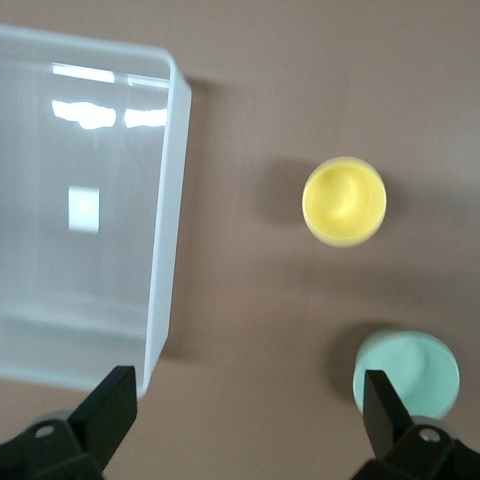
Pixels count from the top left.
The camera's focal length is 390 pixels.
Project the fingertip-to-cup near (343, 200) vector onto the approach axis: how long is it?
10.9 inches or so.

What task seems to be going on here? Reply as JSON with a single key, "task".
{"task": "picking up a cup, perhaps to put it in the bin"}

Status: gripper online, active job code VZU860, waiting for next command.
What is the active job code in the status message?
The active job code is VZU860.

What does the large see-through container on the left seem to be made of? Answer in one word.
Plastic

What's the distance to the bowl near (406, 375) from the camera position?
Maybe 19.0 inches.

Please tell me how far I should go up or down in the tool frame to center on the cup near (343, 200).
Just 3.4 inches up.

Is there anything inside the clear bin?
No, it looks empty apart from reflections.

